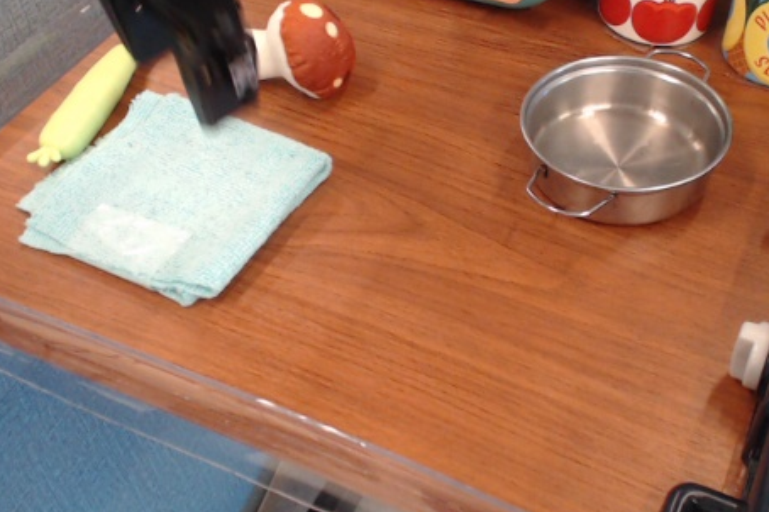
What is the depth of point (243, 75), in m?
0.41
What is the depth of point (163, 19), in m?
0.43
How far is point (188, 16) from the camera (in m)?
0.40
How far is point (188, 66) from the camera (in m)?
0.41
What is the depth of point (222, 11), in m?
0.40
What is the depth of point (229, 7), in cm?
40.4
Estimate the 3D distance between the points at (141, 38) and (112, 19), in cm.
1.7
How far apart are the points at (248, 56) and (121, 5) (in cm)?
7.1
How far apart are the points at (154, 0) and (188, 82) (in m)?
0.03
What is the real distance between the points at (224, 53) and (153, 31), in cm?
8.4
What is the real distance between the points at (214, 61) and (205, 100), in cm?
1.9
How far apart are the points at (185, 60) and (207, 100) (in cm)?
1.9
